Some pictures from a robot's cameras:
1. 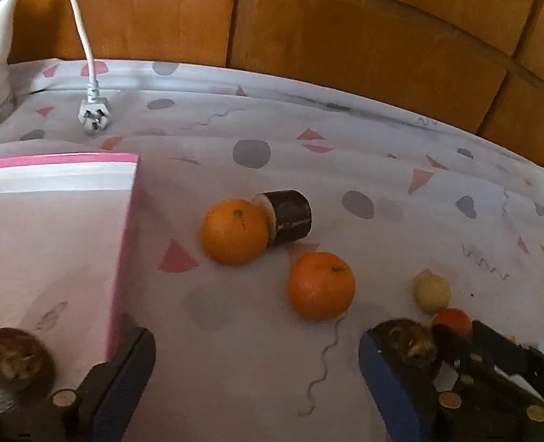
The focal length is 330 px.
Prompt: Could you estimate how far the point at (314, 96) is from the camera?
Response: Approximately 38.6 cm.

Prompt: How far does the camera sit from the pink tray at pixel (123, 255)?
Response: Approximately 15.9 cm.

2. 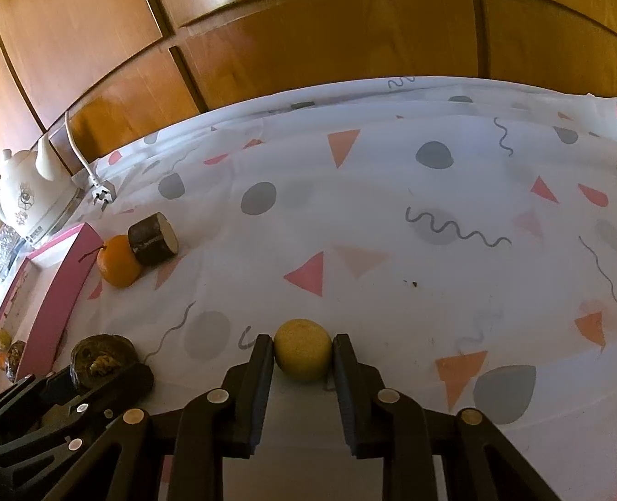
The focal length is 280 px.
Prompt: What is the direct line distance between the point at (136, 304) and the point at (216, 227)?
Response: Approximately 8.2 cm.

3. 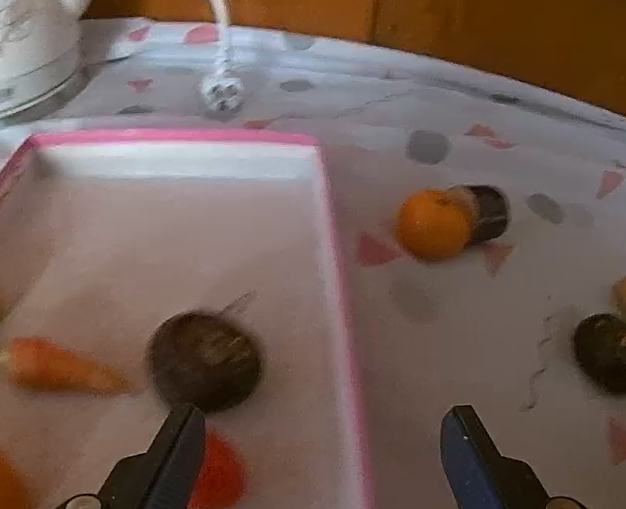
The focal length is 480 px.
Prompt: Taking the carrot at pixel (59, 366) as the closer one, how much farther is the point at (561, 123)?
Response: Approximately 26.5 cm.

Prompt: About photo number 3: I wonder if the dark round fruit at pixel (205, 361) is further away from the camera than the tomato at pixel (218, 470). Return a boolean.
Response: True

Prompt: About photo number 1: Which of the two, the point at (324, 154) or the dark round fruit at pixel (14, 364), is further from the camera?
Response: The point at (324, 154).

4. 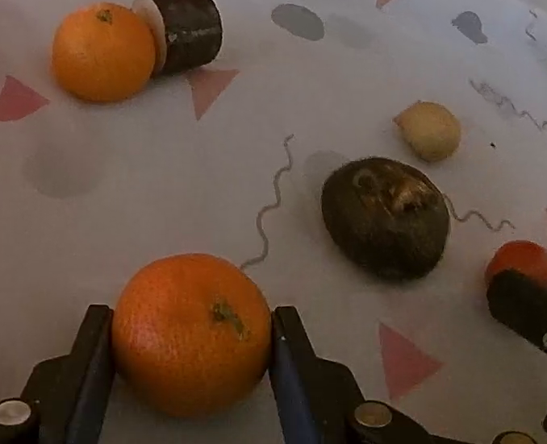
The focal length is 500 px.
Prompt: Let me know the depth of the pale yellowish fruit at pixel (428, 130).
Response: Approximately 20.9 cm.

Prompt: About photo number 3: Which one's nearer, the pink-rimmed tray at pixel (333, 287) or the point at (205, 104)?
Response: The pink-rimmed tray at pixel (333, 287).

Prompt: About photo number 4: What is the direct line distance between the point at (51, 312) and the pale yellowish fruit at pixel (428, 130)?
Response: Approximately 16.7 cm.

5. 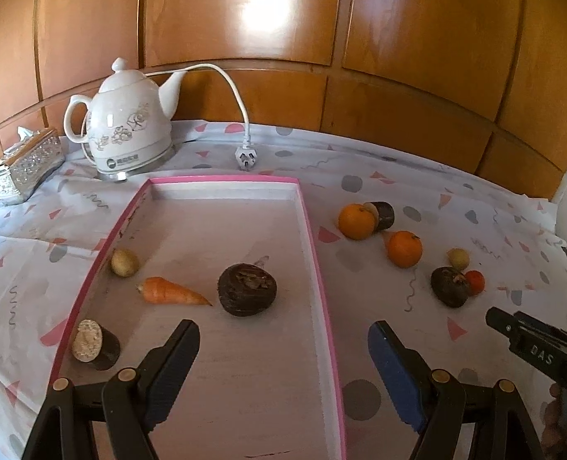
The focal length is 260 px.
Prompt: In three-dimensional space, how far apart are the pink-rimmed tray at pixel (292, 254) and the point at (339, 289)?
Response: Approximately 5.5 cm.

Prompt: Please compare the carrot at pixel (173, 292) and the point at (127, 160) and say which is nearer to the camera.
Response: The carrot at pixel (173, 292).

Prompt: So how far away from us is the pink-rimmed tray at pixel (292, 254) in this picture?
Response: Approximately 24.0 cm.

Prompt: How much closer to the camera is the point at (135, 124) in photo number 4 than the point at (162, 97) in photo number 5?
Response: 15.2 cm.

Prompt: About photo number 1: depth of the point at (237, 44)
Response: Approximately 36.0 cm.

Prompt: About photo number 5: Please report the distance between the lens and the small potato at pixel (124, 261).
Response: Approximately 18.8 cm.

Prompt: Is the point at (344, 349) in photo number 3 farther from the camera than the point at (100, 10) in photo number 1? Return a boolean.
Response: False

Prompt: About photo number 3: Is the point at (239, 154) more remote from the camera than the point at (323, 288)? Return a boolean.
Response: True

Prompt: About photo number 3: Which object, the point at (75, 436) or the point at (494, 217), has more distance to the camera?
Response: The point at (494, 217).

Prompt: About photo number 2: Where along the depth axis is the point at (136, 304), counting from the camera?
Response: Approximately 16.8 cm.

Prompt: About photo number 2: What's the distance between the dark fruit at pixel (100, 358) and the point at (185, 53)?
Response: Approximately 37.3 cm.

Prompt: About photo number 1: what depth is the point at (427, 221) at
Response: Approximately 28.0 cm.

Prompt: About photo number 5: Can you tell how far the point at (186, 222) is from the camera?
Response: Approximately 26.3 cm.

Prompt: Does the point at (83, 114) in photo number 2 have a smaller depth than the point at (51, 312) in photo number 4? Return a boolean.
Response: False

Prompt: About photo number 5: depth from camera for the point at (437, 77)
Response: Approximately 36.2 cm.

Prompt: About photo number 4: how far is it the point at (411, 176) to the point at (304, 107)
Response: Approximately 6.6 cm.

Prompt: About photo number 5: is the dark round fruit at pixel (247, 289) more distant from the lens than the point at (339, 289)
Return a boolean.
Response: False

